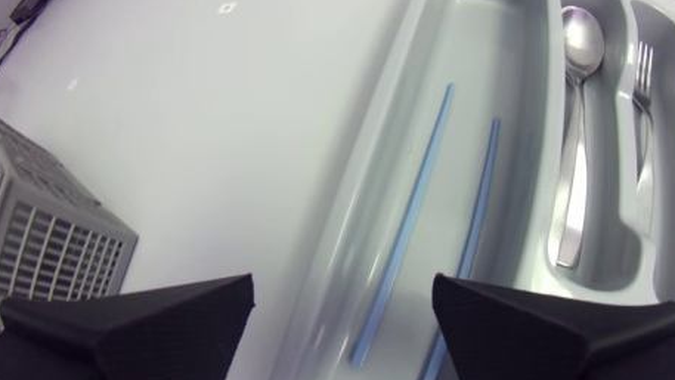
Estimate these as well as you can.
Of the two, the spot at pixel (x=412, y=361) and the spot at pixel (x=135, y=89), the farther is the spot at pixel (x=135, y=89).
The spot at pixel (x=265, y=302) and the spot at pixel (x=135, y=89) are 244 millimeters apart.
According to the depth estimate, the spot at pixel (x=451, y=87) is 204 millimeters from the camera.
